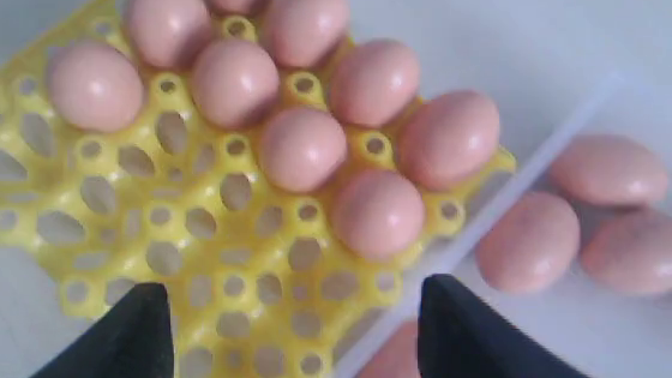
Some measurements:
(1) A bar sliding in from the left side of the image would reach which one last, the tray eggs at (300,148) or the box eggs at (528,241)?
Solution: the box eggs
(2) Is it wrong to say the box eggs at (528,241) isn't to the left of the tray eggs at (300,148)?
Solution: no
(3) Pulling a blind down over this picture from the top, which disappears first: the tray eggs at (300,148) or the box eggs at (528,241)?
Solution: the tray eggs
